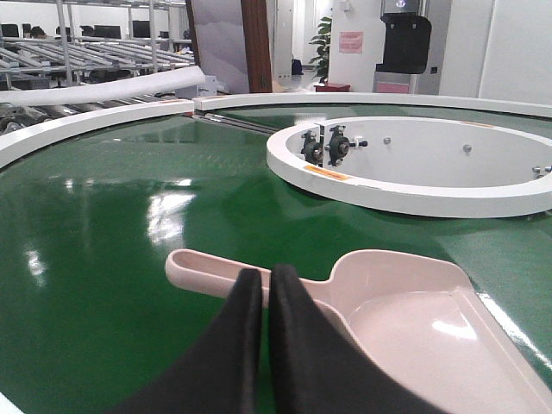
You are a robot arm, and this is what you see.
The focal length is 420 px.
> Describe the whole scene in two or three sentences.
A pale pink, scoop-shaped object rests on a glossy dark green surface edged with a white curved rim. Behind it is a white oval, basin-like shape with dark fittings on its left side, and farther back are metal racks, windows and white walls. A blurry dark shape rises from the bottom edge in the foreground.
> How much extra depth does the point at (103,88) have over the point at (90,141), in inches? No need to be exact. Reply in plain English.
27 inches farther.
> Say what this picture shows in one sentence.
A pale pink, dustpan-like object lies on a shiny dark green surface, with a white-rimmed oval basin-like shape behind it.
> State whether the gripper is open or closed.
It can't be told for sure, because only a blurry dark shape shows at the bottom and no separate fingers are clear.
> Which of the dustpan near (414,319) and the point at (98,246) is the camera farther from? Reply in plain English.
The point at (98,246).
